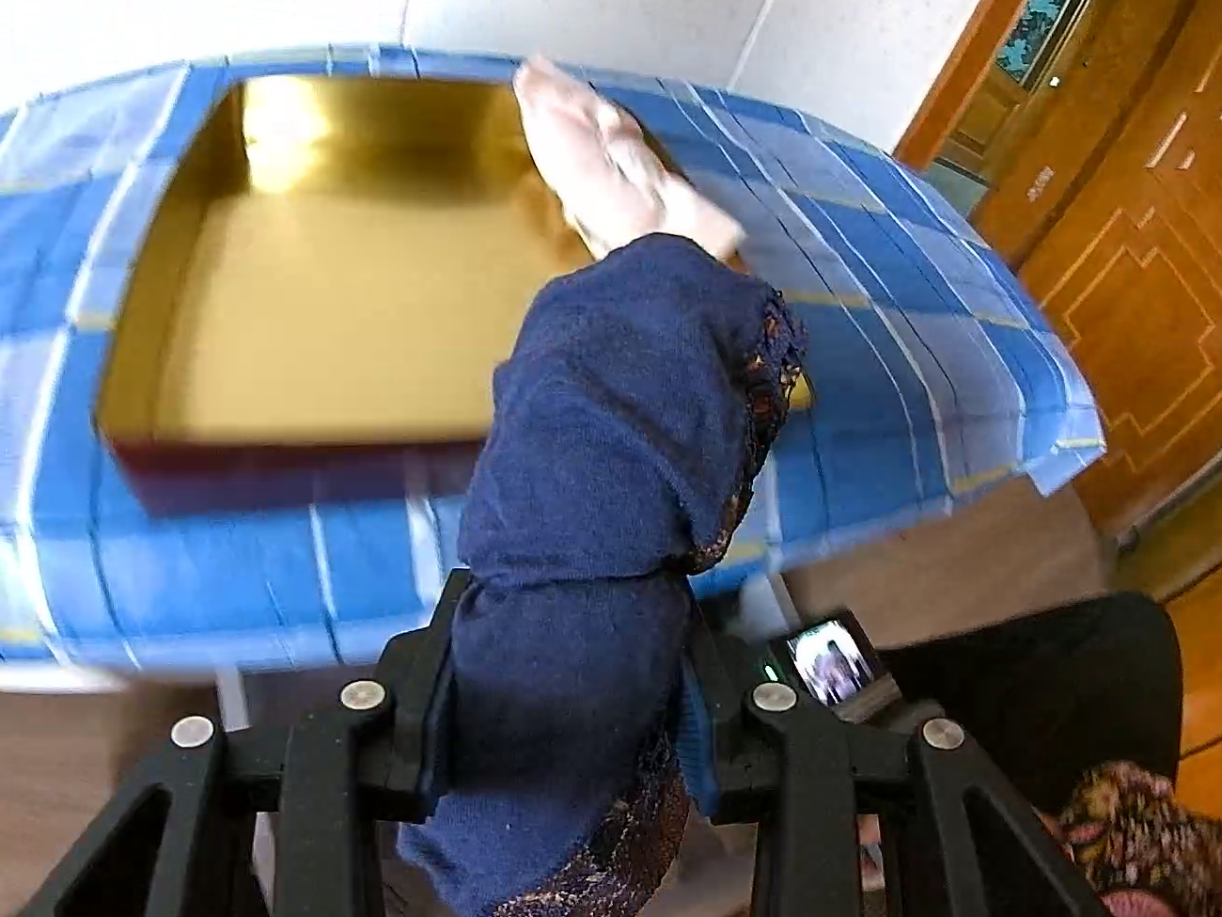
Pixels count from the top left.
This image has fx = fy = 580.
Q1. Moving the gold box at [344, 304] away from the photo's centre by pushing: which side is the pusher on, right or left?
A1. right

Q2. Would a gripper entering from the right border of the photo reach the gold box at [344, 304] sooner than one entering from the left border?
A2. no

